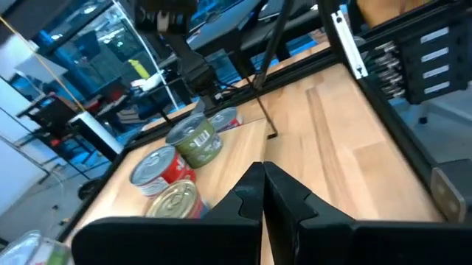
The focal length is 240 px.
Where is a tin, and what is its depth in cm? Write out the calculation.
Pixel: (163, 168)
Endpoints: (131, 180), (184, 161)
Apparent span = √((184 - 131)² + (180 - 161)²) = 56 px
Actual span ≈ 8.4 cm
Distance = focal length × actual span / apparent span = 240 × 8.4 / 56 = 36.0 cm
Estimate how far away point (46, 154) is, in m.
3.741
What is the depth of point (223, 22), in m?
1.028
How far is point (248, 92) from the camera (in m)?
0.652
